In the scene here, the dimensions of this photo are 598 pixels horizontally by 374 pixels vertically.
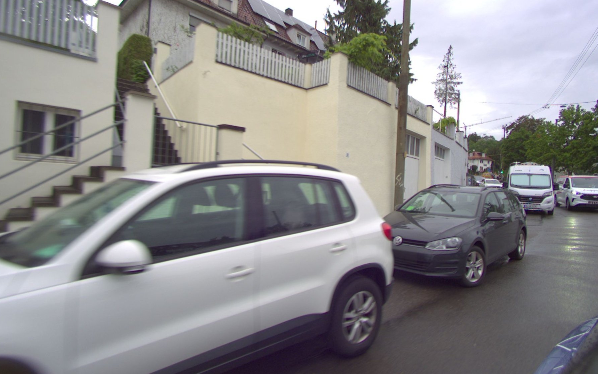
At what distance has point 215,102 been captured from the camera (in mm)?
7805

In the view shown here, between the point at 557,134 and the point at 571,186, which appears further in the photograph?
the point at 557,134

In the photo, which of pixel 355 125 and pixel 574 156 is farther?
pixel 574 156

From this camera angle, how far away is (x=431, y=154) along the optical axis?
1387 cm

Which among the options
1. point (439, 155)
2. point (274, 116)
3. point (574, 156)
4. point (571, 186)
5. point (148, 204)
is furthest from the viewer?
point (574, 156)

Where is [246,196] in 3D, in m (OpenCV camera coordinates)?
(-0.38, 0.07, 2.40)

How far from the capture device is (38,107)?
5731 mm

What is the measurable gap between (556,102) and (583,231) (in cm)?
2723

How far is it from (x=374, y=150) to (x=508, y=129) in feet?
271

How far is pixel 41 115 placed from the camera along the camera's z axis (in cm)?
576

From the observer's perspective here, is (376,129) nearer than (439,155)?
Yes

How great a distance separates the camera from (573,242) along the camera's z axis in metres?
8.55

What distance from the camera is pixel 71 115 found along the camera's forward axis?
5.98m

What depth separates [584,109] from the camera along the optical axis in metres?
47.2

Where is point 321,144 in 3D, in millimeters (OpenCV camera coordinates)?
(632, -1137, 9239)

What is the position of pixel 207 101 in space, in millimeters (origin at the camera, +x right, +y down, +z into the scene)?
(-2122, -1901, 7684)

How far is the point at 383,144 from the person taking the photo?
10579 mm

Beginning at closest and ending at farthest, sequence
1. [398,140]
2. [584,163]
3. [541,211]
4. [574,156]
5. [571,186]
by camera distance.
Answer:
[398,140] < [541,211] < [571,186] < [584,163] < [574,156]

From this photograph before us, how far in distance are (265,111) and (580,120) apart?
58.1m

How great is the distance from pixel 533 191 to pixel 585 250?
34.2 ft

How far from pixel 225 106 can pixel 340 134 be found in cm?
305

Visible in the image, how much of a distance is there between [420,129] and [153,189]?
12.5 metres

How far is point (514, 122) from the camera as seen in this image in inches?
2957
